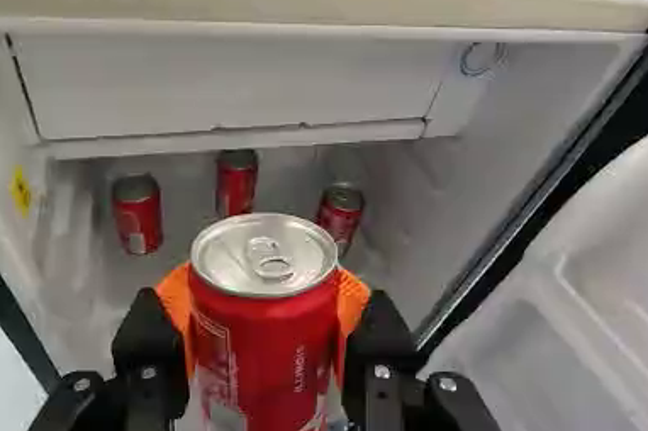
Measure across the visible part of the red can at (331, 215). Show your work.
Physical span: about 5.7 cm
Endpoints: (317, 211), (359, 225)
Apparent span = sqrt((359 - 317)^2 + (225 - 211)^2) = 44 px
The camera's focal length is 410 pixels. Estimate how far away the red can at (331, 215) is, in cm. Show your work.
Distance from the camera = focal length * physical span / apparent span = 410 * 5.7 / 44 = 53.1 cm
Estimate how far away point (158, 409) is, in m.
0.114
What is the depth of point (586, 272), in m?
0.283
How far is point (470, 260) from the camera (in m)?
0.424
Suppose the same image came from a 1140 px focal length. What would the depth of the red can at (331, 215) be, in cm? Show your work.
Distance from the camera = focal length * physical span / apparent span = 1140 * 5.7 / 44 = 147.7 cm
